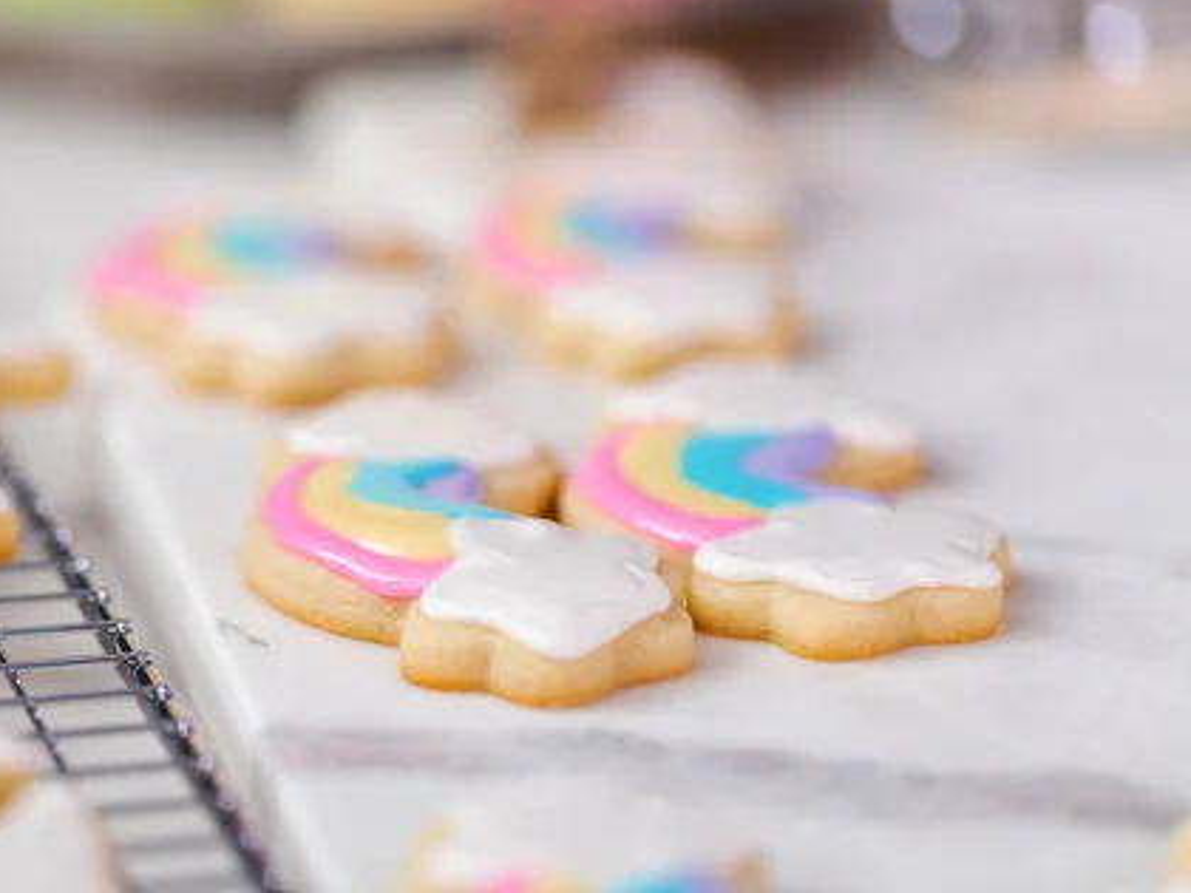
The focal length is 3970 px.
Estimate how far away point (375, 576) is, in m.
0.600
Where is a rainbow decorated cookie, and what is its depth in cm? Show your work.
Pixel: (455, 562)
Endpoints: (267, 477), (687, 664)
Apparent size = sqrt((687 - 267)**2 + (664 - 477)**2) = 460 px
Physical size ~ 6.9 cm
Distance = focal length * physical size / apparent size = 3970 * 6.9 / 460 = 59.5 cm
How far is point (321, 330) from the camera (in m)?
0.706
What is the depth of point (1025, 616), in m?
0.614
